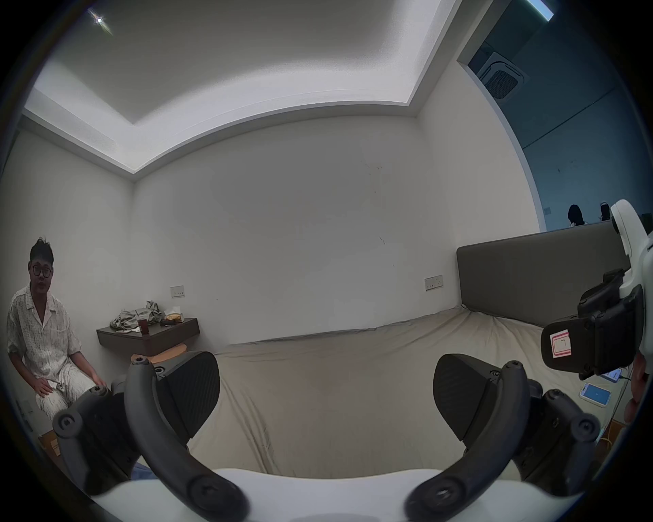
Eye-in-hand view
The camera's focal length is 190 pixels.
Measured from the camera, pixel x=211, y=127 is 4.5ft away.
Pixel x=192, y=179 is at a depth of 4.7ft.
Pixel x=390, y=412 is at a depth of 1.6ft.
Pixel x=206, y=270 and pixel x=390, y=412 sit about 5.2ft from each other.
